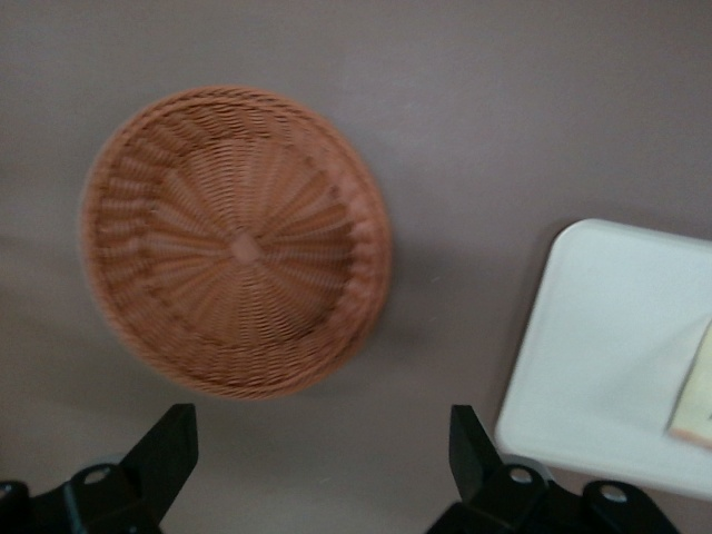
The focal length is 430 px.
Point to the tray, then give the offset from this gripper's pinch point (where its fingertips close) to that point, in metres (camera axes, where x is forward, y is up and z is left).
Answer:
(601,335), offset (0.282, -0.013, -0.263)

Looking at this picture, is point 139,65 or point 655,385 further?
point 655,385

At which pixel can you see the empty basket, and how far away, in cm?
(236, 244), 43.7 cm

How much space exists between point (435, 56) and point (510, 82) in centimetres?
7.4

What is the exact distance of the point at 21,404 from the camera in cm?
51.7

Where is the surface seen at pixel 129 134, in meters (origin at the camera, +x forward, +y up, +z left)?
(0.381, 0.123, 0.204)

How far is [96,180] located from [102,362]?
0.221 meters

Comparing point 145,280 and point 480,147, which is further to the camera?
point 145,280

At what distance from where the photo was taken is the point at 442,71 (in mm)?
402

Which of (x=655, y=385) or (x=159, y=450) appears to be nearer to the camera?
(x=159, y=450)

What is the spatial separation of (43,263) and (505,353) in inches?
20.24

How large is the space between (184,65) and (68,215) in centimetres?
20.4

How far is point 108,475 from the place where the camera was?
105 millimetres

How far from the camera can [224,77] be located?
0.416 m

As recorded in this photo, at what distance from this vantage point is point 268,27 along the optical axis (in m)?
0.404

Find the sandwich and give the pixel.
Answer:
[695, 389]

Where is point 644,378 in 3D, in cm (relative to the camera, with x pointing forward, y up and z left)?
(45.2, -11.2, -30.1)

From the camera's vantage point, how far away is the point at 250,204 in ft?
1.407

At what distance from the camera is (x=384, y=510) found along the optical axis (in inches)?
20.27

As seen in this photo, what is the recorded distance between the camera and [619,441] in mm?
470
